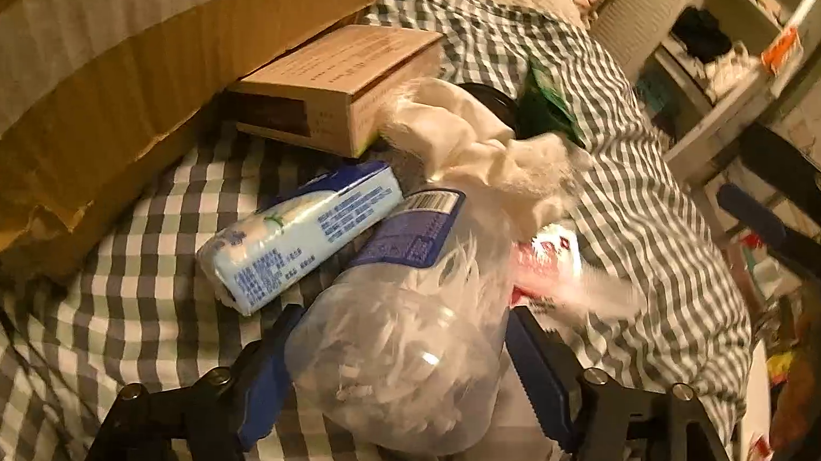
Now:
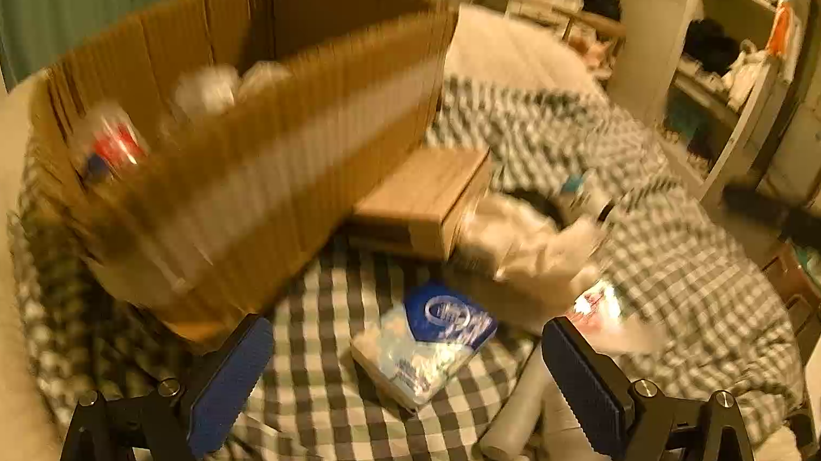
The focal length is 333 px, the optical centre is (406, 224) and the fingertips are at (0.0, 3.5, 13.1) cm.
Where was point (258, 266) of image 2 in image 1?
[83, 148]
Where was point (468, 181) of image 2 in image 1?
[407, 58]
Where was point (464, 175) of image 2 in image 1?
[401, 52]
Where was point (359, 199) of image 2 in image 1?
[252, 70]
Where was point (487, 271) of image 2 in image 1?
[418, 173]
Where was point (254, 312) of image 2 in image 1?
[85, 218]
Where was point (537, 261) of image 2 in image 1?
[491, 169]
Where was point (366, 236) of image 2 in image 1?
[257, 120]
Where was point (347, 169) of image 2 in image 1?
[232, 18]
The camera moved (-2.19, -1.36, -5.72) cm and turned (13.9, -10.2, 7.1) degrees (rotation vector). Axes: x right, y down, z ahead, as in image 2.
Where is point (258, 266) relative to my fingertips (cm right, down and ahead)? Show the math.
Same point in image 1: (83, 148)
Lens distortion: too large to triangulate
Depth ≈ 13.8 cm
Right of the camera ≈ -6.6 cm
Down from the camera ≈ 1.9 cm
Offset = (right, down, depth) − fingertips = (-6.6, 1.9, 13.8) − (0.0, 3.5, 13.1) = (-6.6, -1.6, 0.7) cm
Is that point where the fingertips would close? no
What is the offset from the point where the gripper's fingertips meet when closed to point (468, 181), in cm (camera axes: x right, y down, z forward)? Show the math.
Same point in image 1: (407, 58)
Lens distortion: too large to triangulate
Depth ≈ 21.1 cm
Right of the camera = (x − centre x) × depth / focal length = (468 − 406) × 21.1 / 333 = 3.9 cm
Down from the camera = (y − centre y) × depth / focal length = (181 − 224) × 21.1 / 333 = -2.7 cm
Offset = (right, down, depth) − fingertips = (3.9, -2.7, 21.1) − (0.0, 3.5, 13.1) = (3.9, -6.2, 8.0) cm
Is that point where the fingertips would close? no
